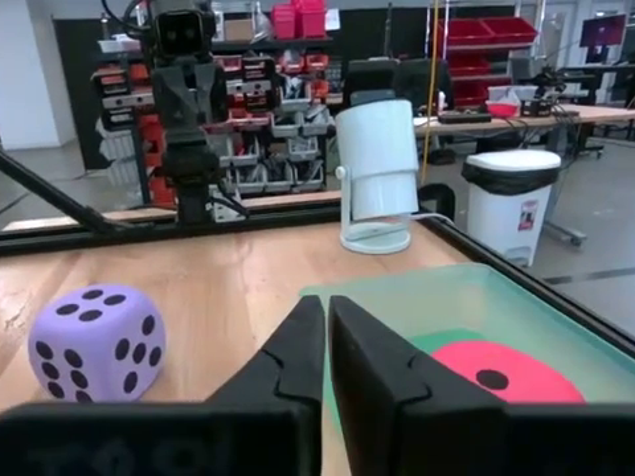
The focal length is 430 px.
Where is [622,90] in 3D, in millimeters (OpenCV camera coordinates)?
(3340, -1625, 4972)

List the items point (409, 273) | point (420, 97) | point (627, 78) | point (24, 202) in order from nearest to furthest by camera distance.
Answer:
1. point (409, 273)
2. point (420, 97)
3. point (24, 202)
4. point (627, 78)

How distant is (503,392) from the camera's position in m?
0.236

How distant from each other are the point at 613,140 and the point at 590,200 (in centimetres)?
253.4

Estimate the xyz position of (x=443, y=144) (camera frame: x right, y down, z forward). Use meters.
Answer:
(1.021, -0.762, 3.588)

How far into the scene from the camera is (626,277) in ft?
7.718

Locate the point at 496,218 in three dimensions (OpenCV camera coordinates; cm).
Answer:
(91.0, -9.8, 226.6)

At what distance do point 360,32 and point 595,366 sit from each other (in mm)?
4754

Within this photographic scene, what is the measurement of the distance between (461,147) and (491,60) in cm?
156.2

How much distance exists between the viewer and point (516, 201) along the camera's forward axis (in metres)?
2.236

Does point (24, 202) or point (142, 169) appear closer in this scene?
point (142, 169)

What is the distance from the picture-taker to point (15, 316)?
0.456m

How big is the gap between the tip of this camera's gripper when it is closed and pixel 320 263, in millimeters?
476

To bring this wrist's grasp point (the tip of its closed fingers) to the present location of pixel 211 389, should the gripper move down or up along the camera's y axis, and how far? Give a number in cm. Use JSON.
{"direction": "down", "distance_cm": 11.0}

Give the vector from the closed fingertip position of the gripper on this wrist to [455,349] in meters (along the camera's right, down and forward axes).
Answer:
(0.084, 0.050, 0.162)

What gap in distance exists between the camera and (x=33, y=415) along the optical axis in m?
0.032

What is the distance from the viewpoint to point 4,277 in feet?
1.803

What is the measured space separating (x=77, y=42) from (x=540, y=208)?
3724mm

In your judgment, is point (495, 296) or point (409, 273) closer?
point (495, 296)

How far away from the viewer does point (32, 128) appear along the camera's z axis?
14.177 feet

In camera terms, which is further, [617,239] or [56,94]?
[56,94]

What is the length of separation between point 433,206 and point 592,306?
1.749 meters

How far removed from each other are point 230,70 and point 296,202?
34.8 cm

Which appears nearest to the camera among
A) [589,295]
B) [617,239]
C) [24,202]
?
[589,295]

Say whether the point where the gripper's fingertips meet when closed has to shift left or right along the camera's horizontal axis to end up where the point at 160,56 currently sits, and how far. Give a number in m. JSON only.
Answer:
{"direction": "left", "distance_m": 0.160}

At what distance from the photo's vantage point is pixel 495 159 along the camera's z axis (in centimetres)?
231.1

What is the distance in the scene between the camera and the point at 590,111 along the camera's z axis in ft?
8.700
